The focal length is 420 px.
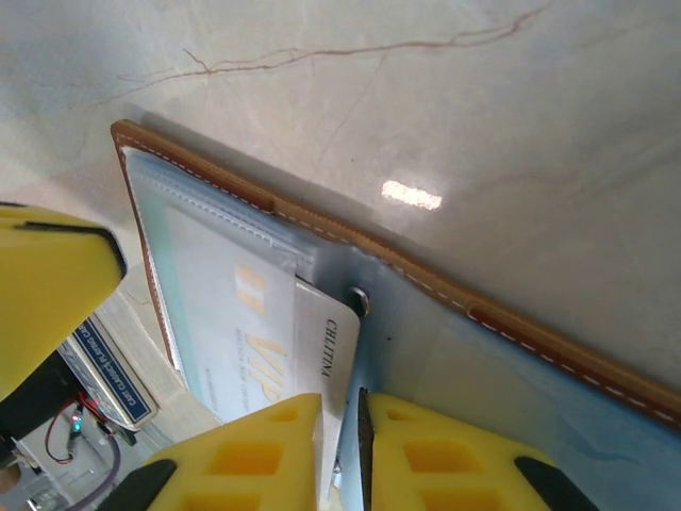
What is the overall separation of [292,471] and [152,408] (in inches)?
9.27

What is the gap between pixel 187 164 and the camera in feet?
0.318

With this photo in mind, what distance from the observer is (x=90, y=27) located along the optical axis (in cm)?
10.2

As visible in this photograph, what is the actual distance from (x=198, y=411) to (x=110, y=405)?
8.5cm

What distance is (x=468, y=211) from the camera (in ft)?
0.209

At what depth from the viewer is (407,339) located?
73 millimetres

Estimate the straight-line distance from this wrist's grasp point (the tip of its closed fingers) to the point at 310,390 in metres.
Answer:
0.009

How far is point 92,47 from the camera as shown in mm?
106

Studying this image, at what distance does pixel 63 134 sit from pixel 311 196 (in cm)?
11.4

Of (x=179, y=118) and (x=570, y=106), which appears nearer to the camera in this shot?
(x=570, y=106)

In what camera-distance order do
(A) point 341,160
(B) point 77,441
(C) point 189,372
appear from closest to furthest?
(A) point 341,160 → (C) point 189,372 → (B) point 77,441

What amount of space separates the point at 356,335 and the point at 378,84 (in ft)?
0.136

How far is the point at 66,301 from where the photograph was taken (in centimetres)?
10.2

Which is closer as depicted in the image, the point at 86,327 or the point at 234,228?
the point at 234,228

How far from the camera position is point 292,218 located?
3.19 inches

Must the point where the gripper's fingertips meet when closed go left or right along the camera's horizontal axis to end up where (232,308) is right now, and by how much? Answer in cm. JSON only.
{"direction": "left", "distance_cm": 2.6}

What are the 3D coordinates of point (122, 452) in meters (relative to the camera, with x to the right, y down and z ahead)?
(-0.210, 0.193, 0.408)

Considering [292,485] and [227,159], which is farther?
[227,159]

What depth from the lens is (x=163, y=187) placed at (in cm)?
9.6

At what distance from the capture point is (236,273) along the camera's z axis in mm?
90

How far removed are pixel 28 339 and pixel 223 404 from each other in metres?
0.059

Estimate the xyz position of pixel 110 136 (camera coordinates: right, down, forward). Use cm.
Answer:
(-6.8, -3.6, 12.4)

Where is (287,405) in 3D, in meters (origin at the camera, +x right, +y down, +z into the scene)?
(-0.009, 0.029, 0.082)

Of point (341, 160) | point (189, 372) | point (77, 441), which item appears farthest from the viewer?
point (77, 441)

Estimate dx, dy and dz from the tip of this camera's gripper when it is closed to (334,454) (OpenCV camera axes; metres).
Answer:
(-0.002, 0.012, 0.007)

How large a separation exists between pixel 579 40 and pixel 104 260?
11.3cm

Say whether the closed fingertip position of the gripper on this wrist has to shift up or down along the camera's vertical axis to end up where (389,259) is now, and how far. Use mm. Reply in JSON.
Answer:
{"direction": "up", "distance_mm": 35}
